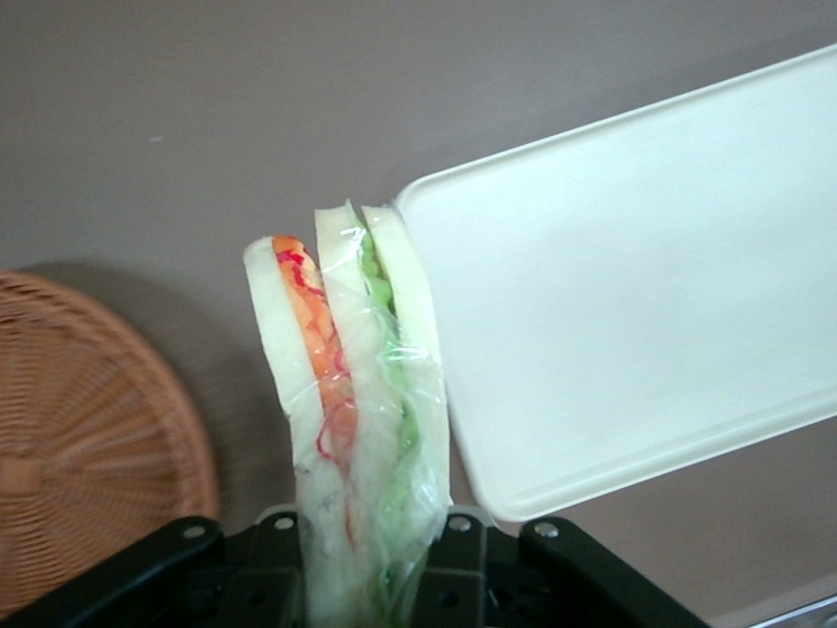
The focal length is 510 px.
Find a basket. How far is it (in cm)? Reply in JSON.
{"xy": [93, 432], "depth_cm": 35.2}
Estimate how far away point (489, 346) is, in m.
0.37
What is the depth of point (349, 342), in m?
0.14
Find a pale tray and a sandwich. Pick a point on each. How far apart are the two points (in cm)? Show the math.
Pale tray: at (627, 288), depth: about 37.6 cm
Sandwich: at (351, 418), depth: about 12.9 cm
Gap across the image: about 17.7 cm
Depth gap = 37.6 - 12.9 = 24.7 cm
Straight-line distance = sqrt(gap across the image^2 + depth gap^2) = sqrt(17.7^2 + 24.7^2) = 30.4 cm
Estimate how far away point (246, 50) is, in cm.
34.8
